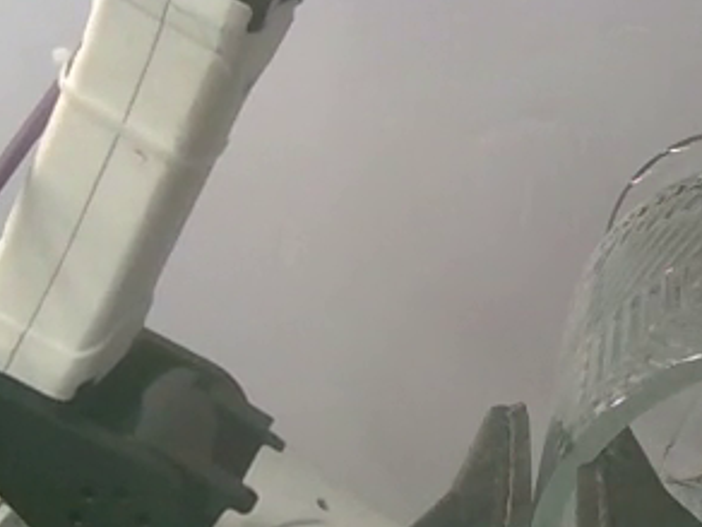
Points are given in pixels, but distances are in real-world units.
Judging from the image, how far is pixel (357, 383) from pixel (369, 516)? Answer: 12.6 inches.
Can you tell how far pixel (364, 224) is from the camera? Answer: 30.3 inches.
Would pixel (304, 239) be more than 13 inches from the camera in this shot? True or false? Answer: True.
Pixel (575, 6) and pixel (51, 446): which is further from the camera? Answer: Pixel (575, 6).
Where along the depth axis is pixel (357, 383), counting from the camera? Answer: 31.8 inches.
What depth does the camera see pixel (253, 73) at? Answer: 15.5 inches.
